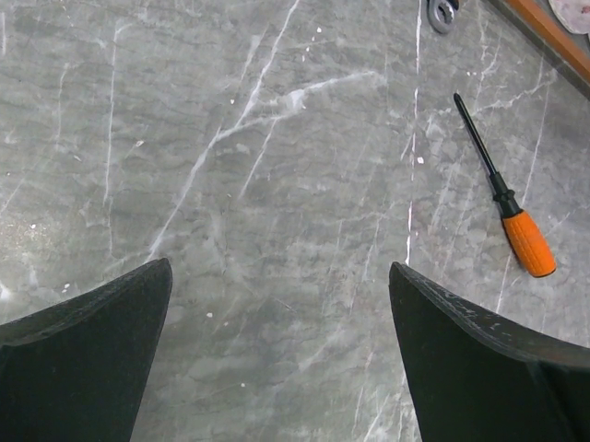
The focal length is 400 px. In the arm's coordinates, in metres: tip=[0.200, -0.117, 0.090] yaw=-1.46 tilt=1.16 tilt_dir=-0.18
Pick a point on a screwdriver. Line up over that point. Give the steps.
Screwdriver: at (525, 237)
Going straight down, the gripper lands at: (200, 276)
Offset right in the picture ~ 0.293 m
Offset up in the picture ~ 0.045 m
Picture right, in the arm's axes = (cos(yaw), sin(yaw)) = (cos(-1.46), sin(-1.46)) = (0.111, -0.994)
Picture up, in the arm's axes = (-sin(yaw), cos(yaw)) = (0.994, 0.111)
Move = offset right * picture right + offset up * picture up = 0.293 * (0.111, -0.994) + 0.045 * (0.994, 0.111) = (0.077, -0.286) m
Target = tip + move = (0.200, -0.117) + (0.077, -0.286) = (0.277, -0.403) m
Distance to move = sqrt(0.077**2 + (-0.286)**2) = 0.296 m
Lined up to begin with (within 0.02 m)? 0.296 >= 0.02, so no
